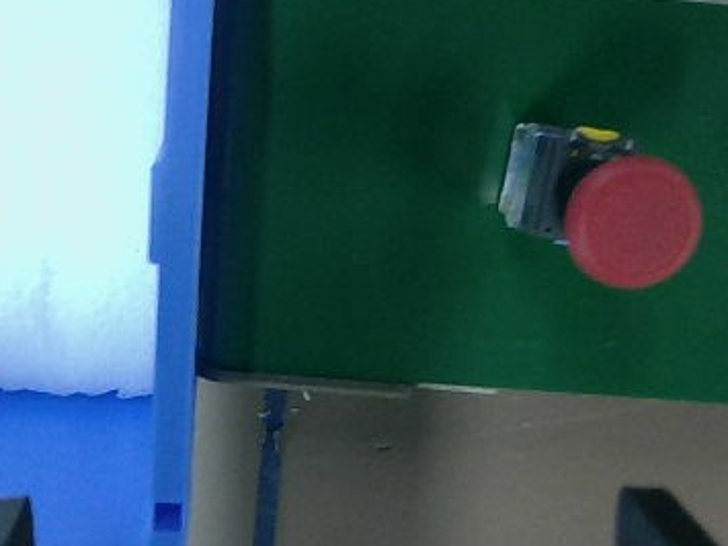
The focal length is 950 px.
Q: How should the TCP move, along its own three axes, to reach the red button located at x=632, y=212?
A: 10.0 cm right, 3.3 cm up, 12.2 cm forward
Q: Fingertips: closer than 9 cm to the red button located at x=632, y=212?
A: no
